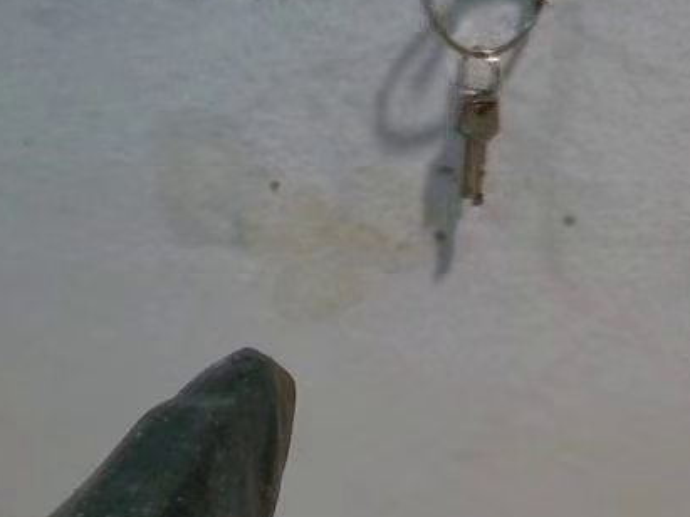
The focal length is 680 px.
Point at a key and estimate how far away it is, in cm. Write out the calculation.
Location: (477, 118)
Edges: (465, 198), (483, 91)
Span in pixels = sqrt((483 - 465)^2 + (198 - 91)^2) = 109 px
Actual span: about 3.3 cm
Depth = focal length * actual span / span in pixels = 680 * 3.3 / 109 = 20.6 cm
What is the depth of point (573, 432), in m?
0.26
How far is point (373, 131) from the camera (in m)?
0.21
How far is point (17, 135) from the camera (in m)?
0.21
